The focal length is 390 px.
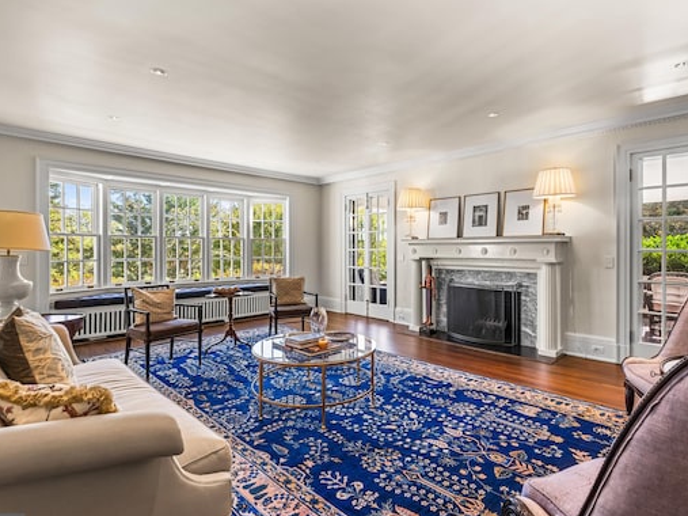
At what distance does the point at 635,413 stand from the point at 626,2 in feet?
7.60

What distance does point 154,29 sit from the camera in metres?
2.43

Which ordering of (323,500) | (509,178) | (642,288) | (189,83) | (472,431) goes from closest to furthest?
(323,500) → (472,431) → (189,83) → (642,288) → (509,178)

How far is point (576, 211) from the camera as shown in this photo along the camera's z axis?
4.19 metres

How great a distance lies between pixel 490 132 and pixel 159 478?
436cm

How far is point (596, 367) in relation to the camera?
12.4 ft

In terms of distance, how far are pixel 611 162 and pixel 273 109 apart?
11.4 feet

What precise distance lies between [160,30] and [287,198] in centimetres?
463

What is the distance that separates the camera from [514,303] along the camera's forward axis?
453cm

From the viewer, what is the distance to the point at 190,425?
1708 millimetres

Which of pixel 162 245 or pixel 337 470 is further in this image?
pixel 162 245

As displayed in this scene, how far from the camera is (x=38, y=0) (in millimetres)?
2192

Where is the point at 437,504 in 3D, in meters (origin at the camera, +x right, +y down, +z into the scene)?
(0.44, 1.15, 1.82)

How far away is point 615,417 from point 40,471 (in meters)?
3.14

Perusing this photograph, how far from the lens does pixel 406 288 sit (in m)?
6.05

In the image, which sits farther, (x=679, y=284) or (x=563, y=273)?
(x=563, y=273)

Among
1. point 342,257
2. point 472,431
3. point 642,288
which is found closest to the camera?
point 472,431

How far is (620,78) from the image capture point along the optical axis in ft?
9.51

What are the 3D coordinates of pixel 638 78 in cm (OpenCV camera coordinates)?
(228, -139, 289)

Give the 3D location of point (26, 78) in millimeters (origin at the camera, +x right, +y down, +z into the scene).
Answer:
(-2468, -1405, 3197)

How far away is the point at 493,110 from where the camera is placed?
3.66 m

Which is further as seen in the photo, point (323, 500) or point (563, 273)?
point (563, 273)

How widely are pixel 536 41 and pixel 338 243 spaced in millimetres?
5062
